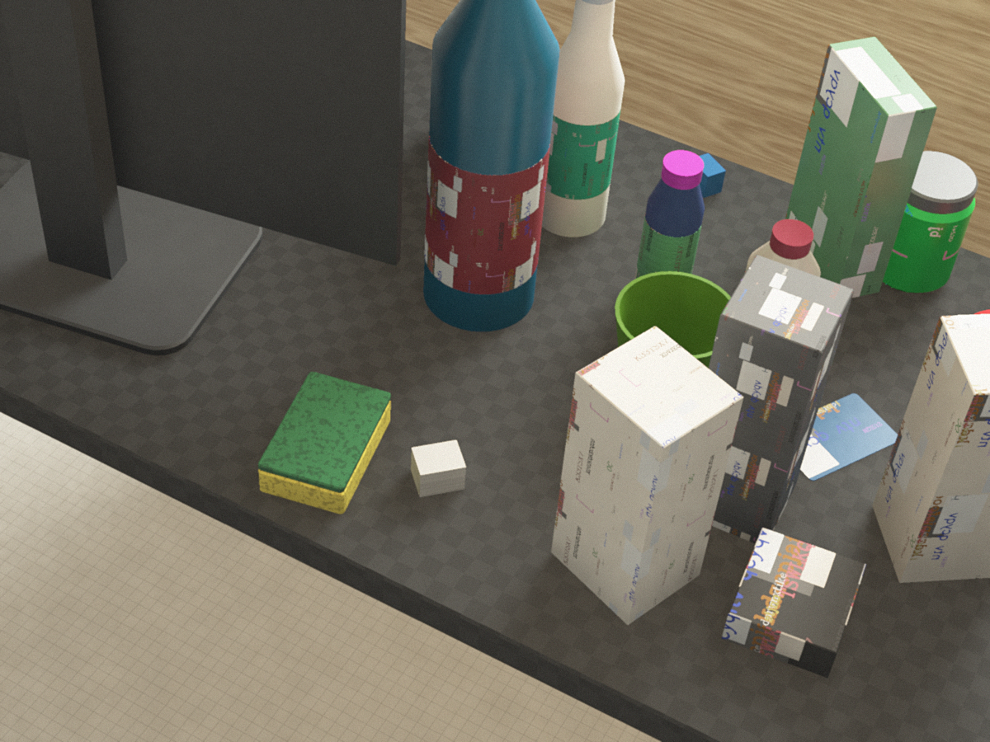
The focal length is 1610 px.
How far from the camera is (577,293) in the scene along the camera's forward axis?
1.284 m

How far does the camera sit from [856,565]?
107.2cm

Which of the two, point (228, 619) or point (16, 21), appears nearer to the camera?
point (16, 21)

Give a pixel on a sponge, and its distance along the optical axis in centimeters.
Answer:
(325, 442), 112.0 centimeters

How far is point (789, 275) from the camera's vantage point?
3.357ft

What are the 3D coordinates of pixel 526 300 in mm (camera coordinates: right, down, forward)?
(25, -55, 1250)

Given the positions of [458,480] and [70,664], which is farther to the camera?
[70,664]

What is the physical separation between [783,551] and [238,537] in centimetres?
117.8

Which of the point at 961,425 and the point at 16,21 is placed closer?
the point at 961,425

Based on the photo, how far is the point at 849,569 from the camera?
3.508 ft

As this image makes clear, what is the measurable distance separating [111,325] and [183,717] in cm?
85.0

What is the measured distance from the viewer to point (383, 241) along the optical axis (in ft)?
3.797

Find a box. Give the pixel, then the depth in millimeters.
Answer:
(643,471), 964 millimeters

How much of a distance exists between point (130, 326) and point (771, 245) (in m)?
0.482

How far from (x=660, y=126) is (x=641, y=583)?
891 mm

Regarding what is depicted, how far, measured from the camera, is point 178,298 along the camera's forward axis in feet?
4.064

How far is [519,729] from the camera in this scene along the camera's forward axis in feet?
6.386

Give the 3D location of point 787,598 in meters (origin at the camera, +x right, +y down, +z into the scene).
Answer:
(0.191, 0.149, 1.049)

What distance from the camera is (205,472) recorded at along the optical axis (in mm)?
1132
